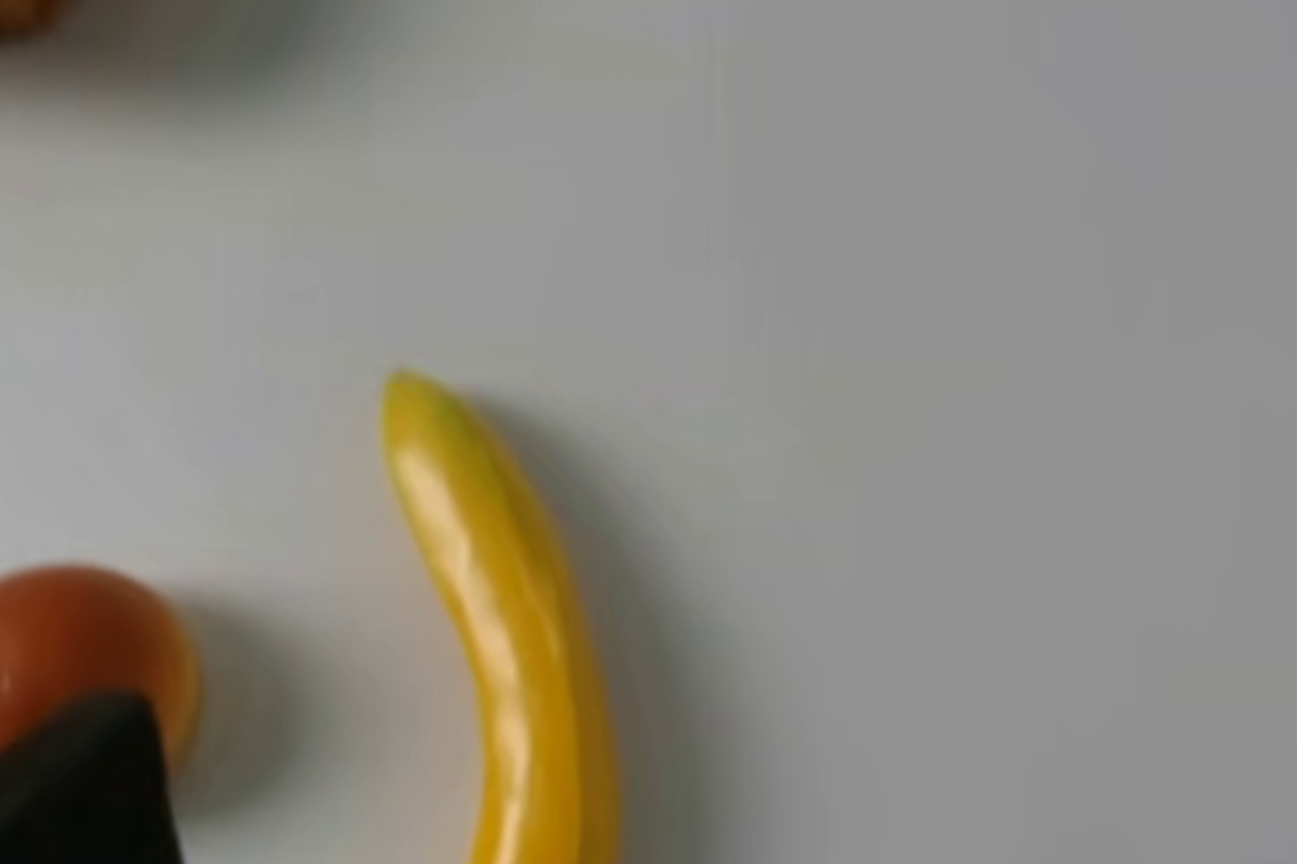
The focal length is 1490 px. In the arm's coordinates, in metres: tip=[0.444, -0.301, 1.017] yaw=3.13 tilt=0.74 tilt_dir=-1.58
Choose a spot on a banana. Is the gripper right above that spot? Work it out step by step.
Banana: at (546, 852)
Spot straight below the gripper: (704, 853)
Gap right in the image ≈ -0.038 m
Gap up in the image ≈ 0.000 m
Image right, in the arm's axes = (cos(yaw), sin(yaw)) = (cos(3.13), sin(3.13)) = (-1.000, 0.012)
Image up, in the arm's axes = (-sin(yaw), cos(yaw)) = (-0.012, -1.000)
Move = gap right × image right + gap up × image up = -0.038 × (-1.000, 0.012) + 0.000 × (-0.012, -1.000) = (0.038, 0.000) m
Target = tip + move = (0.444, -0.301) + (0.038, 0.000) = (0.482, -0.301) m
Distance to move = √(0.038² + 0.000²) = 0.038 m
Lined up (within 0.02 m)? 0.038 ≥ 0.02, so no
